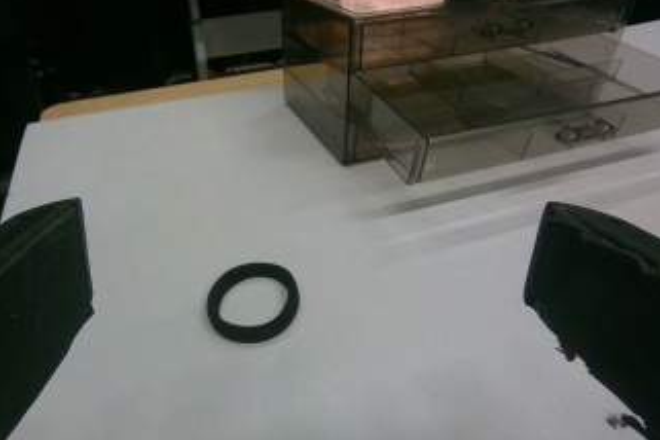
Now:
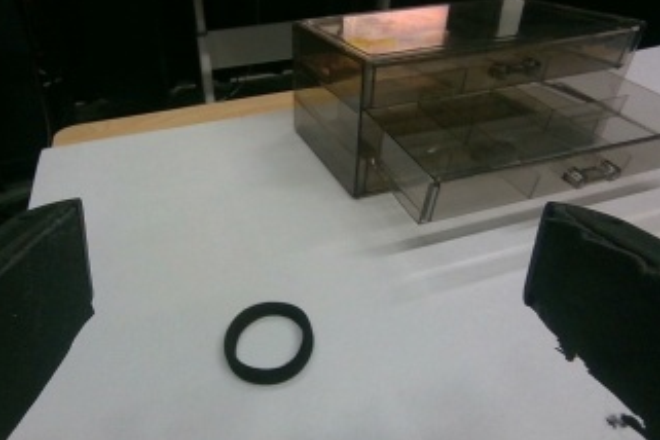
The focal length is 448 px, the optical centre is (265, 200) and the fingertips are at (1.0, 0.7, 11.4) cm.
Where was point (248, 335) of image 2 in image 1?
[233, 295]
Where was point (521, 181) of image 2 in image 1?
[513, 143]
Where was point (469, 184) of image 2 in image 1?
[460, 143]
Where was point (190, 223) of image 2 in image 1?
[177, 190]
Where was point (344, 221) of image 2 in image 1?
[333, 186]
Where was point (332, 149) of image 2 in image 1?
[321, 117]
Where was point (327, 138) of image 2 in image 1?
[317, 107]
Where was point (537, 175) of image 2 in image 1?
[529, 135]
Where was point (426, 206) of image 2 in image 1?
[415, 164]
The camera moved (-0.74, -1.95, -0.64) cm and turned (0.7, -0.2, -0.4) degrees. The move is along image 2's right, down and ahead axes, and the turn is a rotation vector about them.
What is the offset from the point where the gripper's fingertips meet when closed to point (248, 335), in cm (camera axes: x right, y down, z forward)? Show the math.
Same point in image 1: (233, 295)
Lens distortion: small
Without the rotation = (233, 295) rotated by (-0.7, 0.2, 0.4) degrees = (234, 300)
Parallax in y = 300 - 335 = -35 px
Pixels from centre = 300 - 200 = 100 px
Depth = (focal length * move down - pixels from centre * move ahead) / parallax = (448 * (-1.95) - 100 * (-0.64)) / (-35) = (-873.6 - (-64)) / (-35) = -809.6 / (-35) = 23.1 cm
Right of the camera = (x - centre x) * depth / focal length = (248 - 265) * 23.1 / 448 = -0.9 cm
Down from the camera = (y - centre y) * depth / focal length = (335 - 200) * 23.1 / 448 = 7.0 cm
Offset = (right, down, depth) - fingertips = (-0.9, 7.0, 23.1) - (1.0, 0.7, 11.4) = (-1.9, 6.3, 11.7) cm
Is that point where the fingertips would close? no
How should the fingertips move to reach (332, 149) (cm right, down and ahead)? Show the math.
Same point in image 1: (321, 117)
Lens distortion: small
Without the rotation = (321, 117) rotated by (-0.7, 0.2, 0.4) degrees = (323, 123)
Parallax in y = 123 - 149 = -26 px
Pixels from centre = 123 - 200 = -77 px
Depth = (focal length * move down - pixels from centre * move ahead) / parallax = (448 * (-1.95) - (-77) * (-0.64)) / (-26) = (-873.6 - 49.28) / (-26) = -922.88 / (-26) = 35.5 cm
Right of the camera = (x - centre x) * depth / focal length = (332 - 265) * 35.5 / 448 = 5.3 cm
Down from the camera = (y - centre y) * depth / focal length = (149 - 200) * 35.5 / 448 = -4.0 cm
Offset = (right, down, depth) - fingertips = (5.3, -4.0, 35.5) - (1.0, 0.7, 11.4) = (4.3, -4.7, 24.1) cm
Is that point where the fingertips would close? no
